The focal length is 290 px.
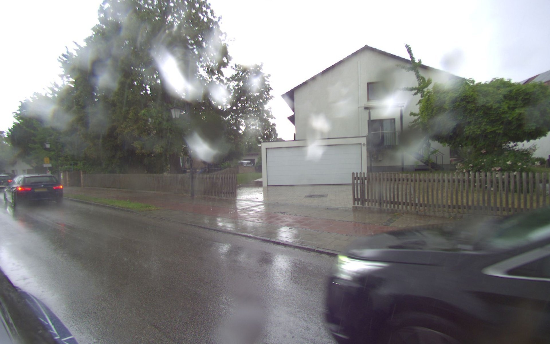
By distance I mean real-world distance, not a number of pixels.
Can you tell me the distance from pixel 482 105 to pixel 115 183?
21.1 metres

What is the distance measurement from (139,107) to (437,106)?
15161 mm

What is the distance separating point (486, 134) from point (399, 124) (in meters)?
11.9

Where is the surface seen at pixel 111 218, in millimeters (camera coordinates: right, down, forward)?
(-5297, 1523, 9513)

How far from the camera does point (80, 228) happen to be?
777cm

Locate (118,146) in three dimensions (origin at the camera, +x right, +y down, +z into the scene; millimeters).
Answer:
(-11689, -1824, 21950)

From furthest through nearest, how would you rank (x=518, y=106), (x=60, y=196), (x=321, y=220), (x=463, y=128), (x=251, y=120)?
(x=251, y=120), (x=321, y=220), (x=60, y=196), (x=463, y=128), (x=518, y=106)

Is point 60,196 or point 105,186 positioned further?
point 105,186

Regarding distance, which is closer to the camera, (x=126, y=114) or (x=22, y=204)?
(x=22, y=204)

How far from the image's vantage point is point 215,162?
36.6 meters

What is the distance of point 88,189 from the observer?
23.4 m

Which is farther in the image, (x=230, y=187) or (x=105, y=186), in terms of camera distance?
(x=105, y=186)

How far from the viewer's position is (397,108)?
21.0m

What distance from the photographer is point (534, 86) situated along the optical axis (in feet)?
28.8

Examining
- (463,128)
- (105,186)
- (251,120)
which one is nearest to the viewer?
(463,128)

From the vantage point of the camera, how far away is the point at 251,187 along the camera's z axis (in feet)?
57.7

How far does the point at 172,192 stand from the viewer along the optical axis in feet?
50.3

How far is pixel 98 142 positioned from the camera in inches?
750

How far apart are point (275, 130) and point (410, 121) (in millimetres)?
9942

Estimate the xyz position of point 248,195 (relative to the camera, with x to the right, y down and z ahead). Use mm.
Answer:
(-1052, 1145, 13727)

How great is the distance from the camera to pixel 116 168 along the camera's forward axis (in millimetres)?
20916

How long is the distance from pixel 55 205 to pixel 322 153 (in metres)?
13.6

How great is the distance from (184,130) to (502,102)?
14.8 m
